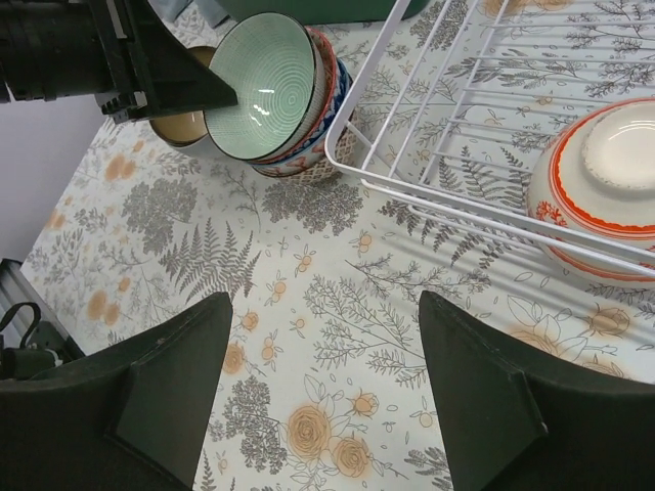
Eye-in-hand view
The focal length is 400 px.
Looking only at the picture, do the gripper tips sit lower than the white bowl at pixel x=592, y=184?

Yes

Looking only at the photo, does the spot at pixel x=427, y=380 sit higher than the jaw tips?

No

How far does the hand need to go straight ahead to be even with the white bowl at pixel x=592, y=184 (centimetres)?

7.7 cm

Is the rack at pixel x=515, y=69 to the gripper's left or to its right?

Right

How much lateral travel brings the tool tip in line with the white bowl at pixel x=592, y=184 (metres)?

Right by 0.137 m

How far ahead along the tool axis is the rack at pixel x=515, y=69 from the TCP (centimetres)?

24.6 cm

